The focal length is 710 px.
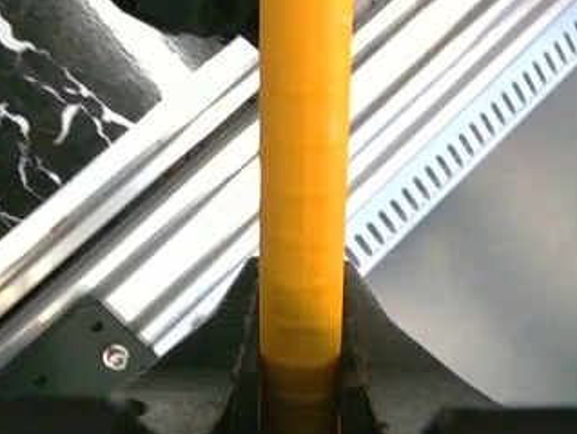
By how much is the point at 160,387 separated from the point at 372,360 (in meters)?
0.028

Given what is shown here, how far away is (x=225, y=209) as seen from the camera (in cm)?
41.7

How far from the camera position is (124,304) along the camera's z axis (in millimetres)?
407

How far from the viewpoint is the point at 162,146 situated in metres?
0.395

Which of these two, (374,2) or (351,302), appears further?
(374,2)

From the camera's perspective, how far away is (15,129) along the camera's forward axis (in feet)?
1.186

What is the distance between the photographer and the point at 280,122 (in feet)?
0.312

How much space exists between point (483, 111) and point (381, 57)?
0.089m

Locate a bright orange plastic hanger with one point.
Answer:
(309, 8)

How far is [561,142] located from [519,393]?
0.196m

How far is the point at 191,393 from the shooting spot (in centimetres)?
7.8

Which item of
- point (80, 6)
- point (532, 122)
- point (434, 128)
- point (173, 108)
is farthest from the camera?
point (532, 122)

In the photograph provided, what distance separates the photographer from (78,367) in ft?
1.311

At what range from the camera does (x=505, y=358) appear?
21.04 inches

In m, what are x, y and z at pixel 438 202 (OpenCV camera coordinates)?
(0.102, -0.010, 0.476)

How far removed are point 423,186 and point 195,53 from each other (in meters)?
0.177

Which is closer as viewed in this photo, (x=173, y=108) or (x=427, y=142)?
(x=173, y=108)

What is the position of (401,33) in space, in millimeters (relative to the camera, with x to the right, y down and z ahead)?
(71, -115, 437)
